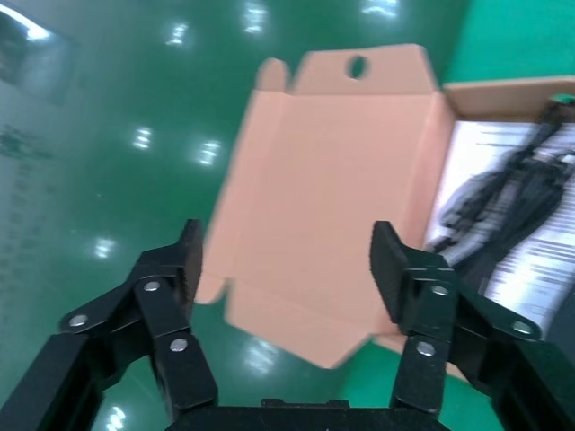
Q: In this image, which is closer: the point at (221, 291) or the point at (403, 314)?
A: the point at (403, 314)
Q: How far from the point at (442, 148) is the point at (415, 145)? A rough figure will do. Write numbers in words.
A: three centimetres
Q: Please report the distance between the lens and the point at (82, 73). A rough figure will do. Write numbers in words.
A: ninety-four centimetres
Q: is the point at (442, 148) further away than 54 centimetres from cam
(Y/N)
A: N
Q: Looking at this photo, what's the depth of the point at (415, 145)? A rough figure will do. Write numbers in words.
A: thirty-six centimetres
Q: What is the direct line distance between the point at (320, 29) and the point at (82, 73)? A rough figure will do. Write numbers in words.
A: seventy-one centimetres
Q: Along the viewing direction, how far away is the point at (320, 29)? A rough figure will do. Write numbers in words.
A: fifty-two centimetres
